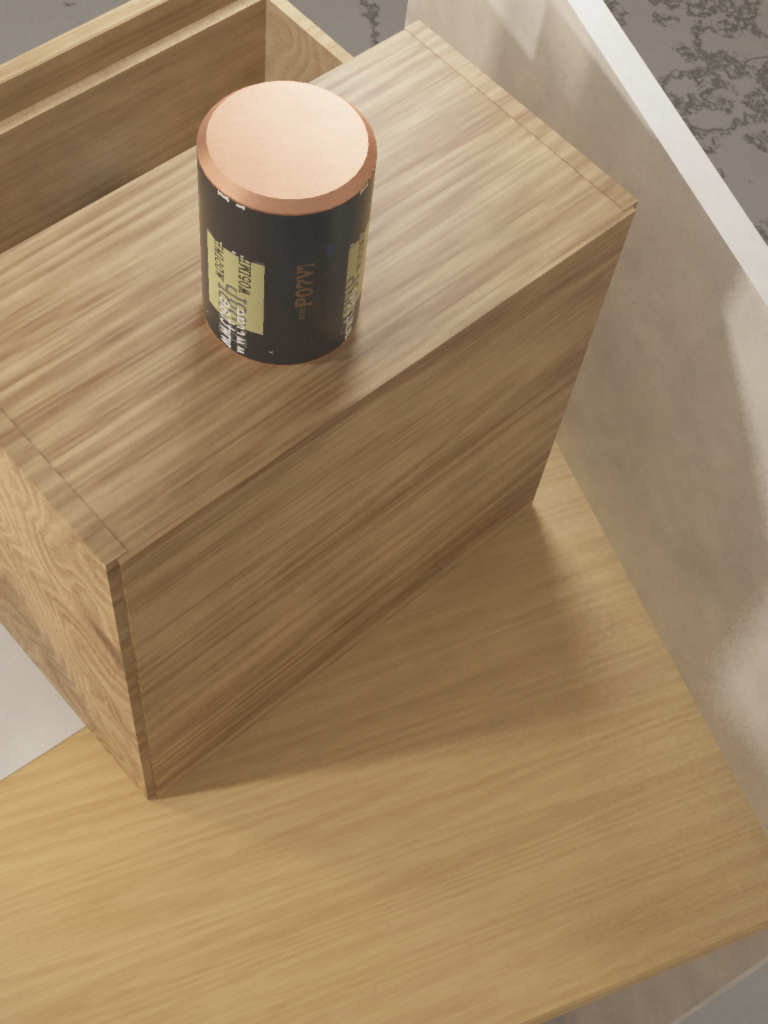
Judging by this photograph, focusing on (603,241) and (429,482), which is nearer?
(603,241)

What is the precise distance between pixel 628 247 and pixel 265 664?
1.067 feet

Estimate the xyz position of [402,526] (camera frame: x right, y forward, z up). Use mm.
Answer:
(11, 806, -8)

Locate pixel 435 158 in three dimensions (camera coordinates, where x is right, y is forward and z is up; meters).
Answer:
(0.027, 0.718, 0.183)

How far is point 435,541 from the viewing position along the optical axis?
87.1 cm

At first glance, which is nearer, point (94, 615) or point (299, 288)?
point (299, 288)

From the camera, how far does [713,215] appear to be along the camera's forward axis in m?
0.73

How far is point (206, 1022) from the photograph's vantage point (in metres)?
0.79

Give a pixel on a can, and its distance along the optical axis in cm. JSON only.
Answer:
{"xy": [284, 220], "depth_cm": 55.3}

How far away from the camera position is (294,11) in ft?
2.69

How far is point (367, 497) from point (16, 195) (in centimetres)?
27.3

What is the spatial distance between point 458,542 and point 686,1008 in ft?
1.47

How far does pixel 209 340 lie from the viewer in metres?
0.65

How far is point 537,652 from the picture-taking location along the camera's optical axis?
36.21 inches

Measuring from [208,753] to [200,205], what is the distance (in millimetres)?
387

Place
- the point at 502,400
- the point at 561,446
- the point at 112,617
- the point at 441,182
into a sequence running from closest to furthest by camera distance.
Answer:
1. the point at 112,617
2. the point at 441,182
3. the point at 502,400
4. the point at 561,446

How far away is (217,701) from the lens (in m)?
0.80

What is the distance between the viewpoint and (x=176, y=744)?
0.80 metres
